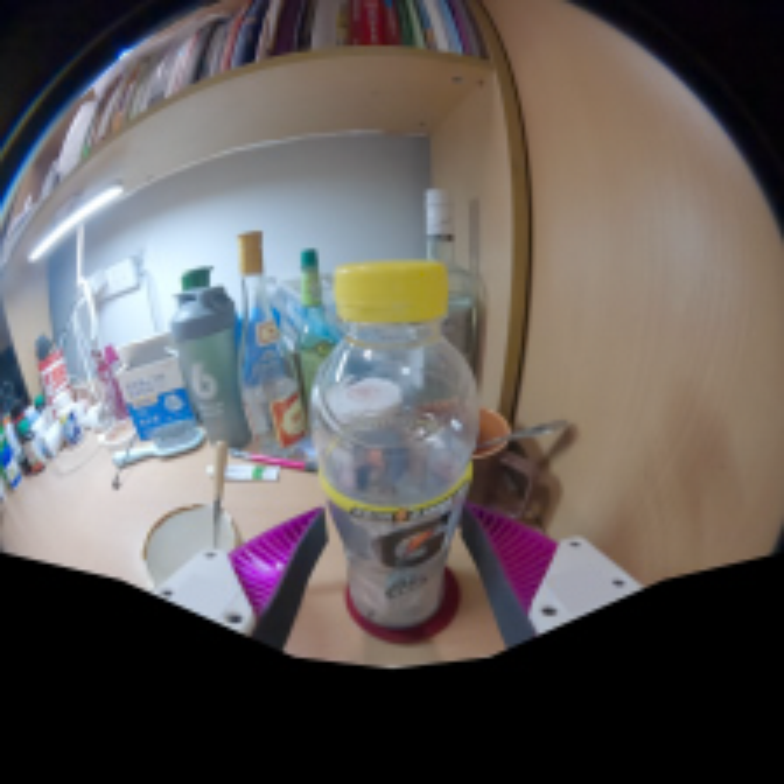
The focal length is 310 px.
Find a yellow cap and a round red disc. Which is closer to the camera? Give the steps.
Yellow cap: pixel (397, 299), depth ≈ 8.7 cm
Round red disc: pixel (397, 628), depth ≈ 17.9 cm
Depths: 8.7 < 17.9
Closer to the camera: yellow cap
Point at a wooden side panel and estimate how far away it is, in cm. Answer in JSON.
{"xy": [614, 281], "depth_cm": 15.4}
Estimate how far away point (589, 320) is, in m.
0.19
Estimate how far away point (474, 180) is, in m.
0.28
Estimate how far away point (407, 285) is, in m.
0.09
